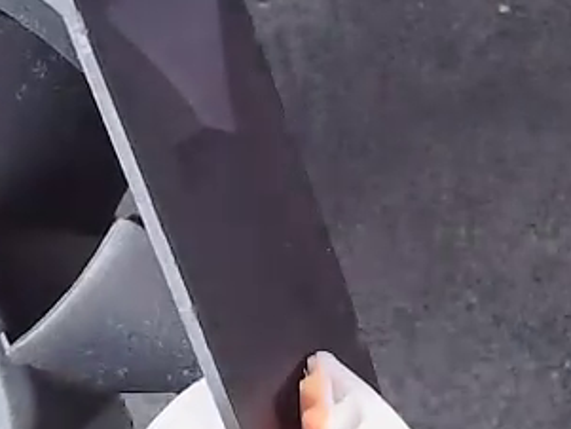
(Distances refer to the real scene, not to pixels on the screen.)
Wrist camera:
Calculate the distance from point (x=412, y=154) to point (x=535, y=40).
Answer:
About 1.2 inches.
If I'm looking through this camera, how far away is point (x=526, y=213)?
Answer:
About 7.4 inches.
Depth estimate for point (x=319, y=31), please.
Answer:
About 7.3 inches.
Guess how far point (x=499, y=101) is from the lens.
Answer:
About 7.2 inches.
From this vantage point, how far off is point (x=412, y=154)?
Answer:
About 7.4 inches.
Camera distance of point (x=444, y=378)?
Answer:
About 7.8 inches.
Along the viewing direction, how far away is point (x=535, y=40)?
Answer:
About 7.1 inches.
